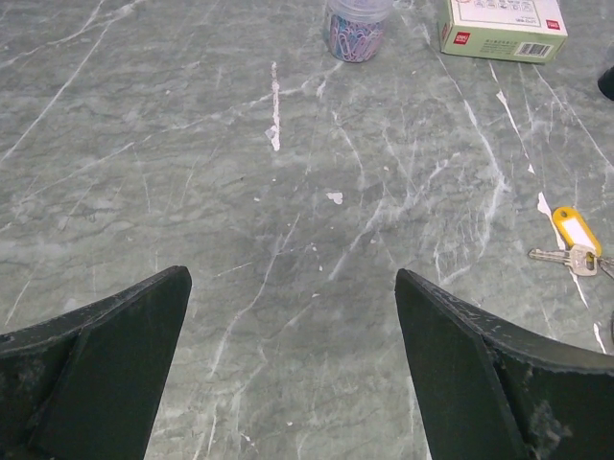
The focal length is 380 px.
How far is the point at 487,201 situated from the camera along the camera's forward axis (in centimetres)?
31.3

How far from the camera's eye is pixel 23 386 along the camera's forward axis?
0.209ft

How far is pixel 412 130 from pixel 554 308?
7.23 inches

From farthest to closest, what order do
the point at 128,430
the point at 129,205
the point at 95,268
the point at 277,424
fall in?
the point at 129,205 → the point at 95,268 → the point at 277,424 → the point at 128,430

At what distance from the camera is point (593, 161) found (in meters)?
0.341

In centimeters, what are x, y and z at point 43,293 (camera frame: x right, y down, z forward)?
(-17.9, 4.2, 25.4)

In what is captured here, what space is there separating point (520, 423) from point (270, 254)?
0.219 metres

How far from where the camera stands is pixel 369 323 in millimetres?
263

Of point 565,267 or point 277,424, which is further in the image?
point 565,267

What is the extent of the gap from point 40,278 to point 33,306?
0.019 m

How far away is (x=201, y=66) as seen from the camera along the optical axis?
0.351m

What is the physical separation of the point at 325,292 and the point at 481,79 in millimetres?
276

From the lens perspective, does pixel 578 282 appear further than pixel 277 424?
Yes

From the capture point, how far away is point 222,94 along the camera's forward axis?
1.110ft

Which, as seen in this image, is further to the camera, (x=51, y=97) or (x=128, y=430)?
(x=51, y=97)

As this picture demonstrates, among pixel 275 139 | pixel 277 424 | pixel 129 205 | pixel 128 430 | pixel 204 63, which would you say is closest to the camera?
pixel 128 430

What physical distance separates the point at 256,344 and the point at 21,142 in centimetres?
25.3

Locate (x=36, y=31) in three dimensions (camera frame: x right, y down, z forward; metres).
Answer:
(-0.256, -0.192, 0.354)

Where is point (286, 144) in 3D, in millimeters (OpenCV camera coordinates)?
(-17, -76, 321)

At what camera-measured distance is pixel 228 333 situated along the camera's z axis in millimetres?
252

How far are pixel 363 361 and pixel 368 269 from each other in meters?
0.066

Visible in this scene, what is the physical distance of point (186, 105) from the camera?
330 millimetres

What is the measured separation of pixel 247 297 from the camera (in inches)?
10.37
